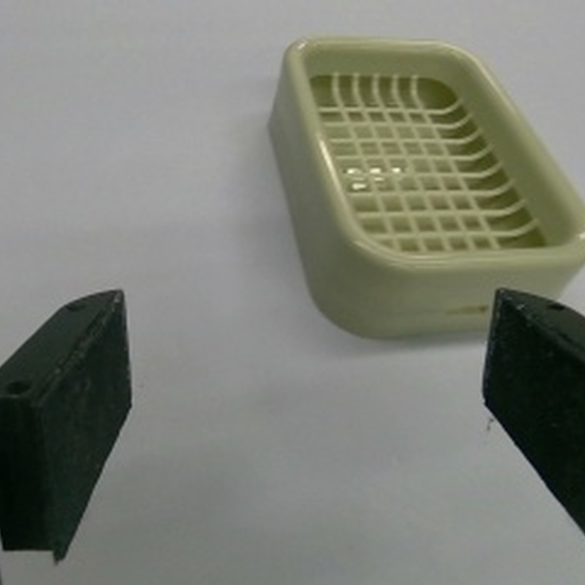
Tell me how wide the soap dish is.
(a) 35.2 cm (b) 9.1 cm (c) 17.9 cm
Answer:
b
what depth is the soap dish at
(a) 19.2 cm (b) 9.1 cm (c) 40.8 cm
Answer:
a
